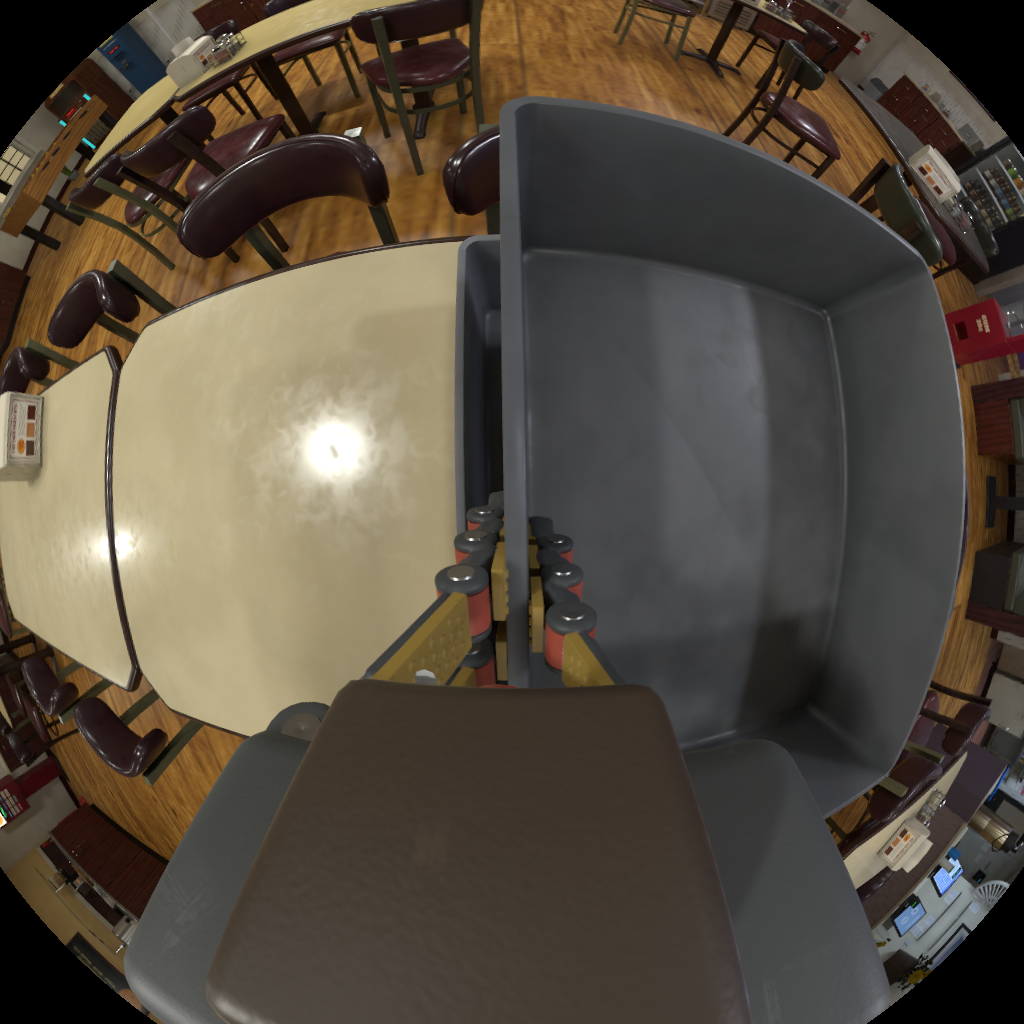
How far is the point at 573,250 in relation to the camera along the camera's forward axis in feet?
0.724

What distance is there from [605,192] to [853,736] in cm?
47.4

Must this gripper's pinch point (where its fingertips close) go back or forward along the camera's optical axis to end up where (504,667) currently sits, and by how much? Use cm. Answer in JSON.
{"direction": "back", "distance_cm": 5.1}

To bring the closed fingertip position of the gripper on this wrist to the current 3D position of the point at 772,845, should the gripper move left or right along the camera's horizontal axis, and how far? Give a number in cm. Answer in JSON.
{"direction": "right", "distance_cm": 2.7}

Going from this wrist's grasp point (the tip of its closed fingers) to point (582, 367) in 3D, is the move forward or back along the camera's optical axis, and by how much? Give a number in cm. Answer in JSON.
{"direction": "forward", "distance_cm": 6.4}

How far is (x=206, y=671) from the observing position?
0.418 metres

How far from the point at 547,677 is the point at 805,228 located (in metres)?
0.367

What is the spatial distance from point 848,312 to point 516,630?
386 millimetres

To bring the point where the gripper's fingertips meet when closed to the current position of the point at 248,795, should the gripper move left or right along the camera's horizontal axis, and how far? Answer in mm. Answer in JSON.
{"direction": "left", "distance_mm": 40}

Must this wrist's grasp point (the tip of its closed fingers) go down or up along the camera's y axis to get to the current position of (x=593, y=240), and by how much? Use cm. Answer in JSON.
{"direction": "up", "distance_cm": 20.4}

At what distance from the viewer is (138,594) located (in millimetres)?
409

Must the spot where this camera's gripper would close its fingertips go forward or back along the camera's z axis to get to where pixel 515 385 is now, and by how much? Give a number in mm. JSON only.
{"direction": "back", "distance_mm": 60}

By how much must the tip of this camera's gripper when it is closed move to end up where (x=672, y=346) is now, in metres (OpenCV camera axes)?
(0.110, -0.135, 0.065)

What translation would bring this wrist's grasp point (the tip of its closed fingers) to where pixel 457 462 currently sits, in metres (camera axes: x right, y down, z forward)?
(-0.045, -0.053, 0.107)

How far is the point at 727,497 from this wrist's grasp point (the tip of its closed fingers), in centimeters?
17.4

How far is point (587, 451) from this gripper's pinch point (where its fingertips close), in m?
0.099

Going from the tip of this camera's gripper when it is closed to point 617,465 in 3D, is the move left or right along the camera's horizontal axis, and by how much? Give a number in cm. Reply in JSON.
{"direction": "right", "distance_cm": 6.5}

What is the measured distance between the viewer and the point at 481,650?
108 millimetres

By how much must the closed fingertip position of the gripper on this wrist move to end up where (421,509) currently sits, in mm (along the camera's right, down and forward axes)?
(-104, -19, 238)

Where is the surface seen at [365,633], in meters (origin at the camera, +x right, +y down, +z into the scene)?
(-0.177, 0.147, 0.415)
